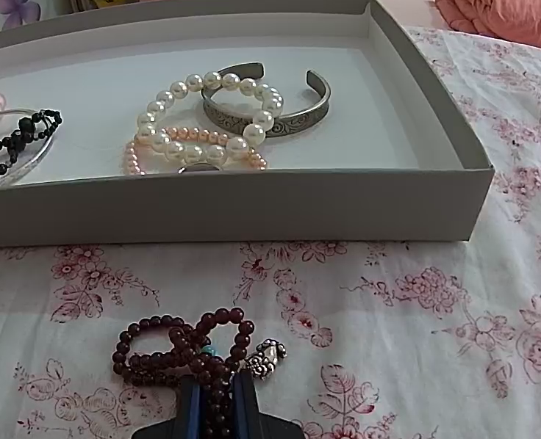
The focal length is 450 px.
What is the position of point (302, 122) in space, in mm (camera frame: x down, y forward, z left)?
(-46, 213, -16)

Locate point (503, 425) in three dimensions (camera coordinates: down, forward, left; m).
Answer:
(0.059, 0.113, -0.072)

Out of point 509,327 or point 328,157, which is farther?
point 328,157

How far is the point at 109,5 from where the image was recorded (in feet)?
5.994

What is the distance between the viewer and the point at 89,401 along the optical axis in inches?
4.72

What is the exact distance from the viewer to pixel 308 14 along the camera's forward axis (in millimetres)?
296

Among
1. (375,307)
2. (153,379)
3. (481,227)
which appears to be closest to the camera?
(153,379)

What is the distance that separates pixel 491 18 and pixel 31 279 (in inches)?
42.70

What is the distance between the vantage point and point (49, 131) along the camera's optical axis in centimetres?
21.4

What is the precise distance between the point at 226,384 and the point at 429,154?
0.138 meters

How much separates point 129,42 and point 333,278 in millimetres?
242

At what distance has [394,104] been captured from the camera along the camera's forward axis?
0.236m

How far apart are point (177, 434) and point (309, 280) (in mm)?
80

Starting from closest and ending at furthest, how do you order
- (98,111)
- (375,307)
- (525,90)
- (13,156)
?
(375,307) → (13,156) → (98,111) → (525,90)

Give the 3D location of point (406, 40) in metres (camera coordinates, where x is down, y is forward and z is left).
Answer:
(-0.101, 0.231, -0.077)

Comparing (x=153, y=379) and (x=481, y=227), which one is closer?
(x=153, y=379)

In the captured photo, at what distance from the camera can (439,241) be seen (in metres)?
0.163

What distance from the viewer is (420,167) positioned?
7.73 inches

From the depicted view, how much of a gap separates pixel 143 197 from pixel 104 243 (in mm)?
32

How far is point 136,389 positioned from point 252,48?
0.772ft

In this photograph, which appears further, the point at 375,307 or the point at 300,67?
the point at 300,67

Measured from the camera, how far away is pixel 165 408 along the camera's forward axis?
12.0cm

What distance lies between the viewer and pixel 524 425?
11.3cm
